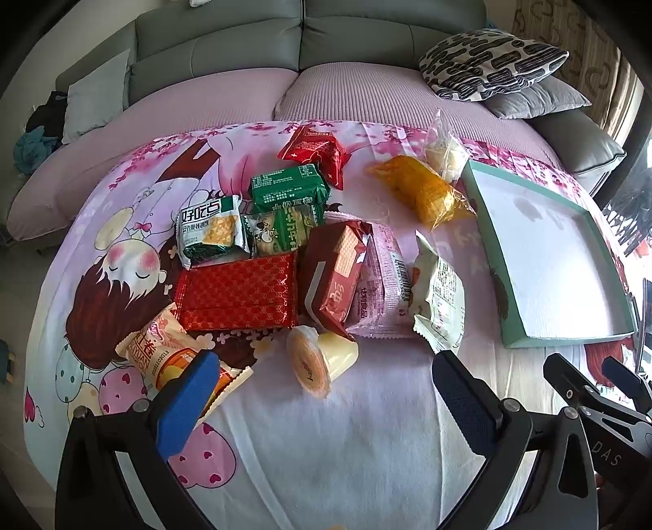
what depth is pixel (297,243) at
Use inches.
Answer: Approximately 7.9 inches
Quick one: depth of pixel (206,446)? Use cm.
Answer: Approximately 13.6 centimetres
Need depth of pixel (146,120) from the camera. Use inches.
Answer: Approximately 17.4 inches
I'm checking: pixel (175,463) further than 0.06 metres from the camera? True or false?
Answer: True
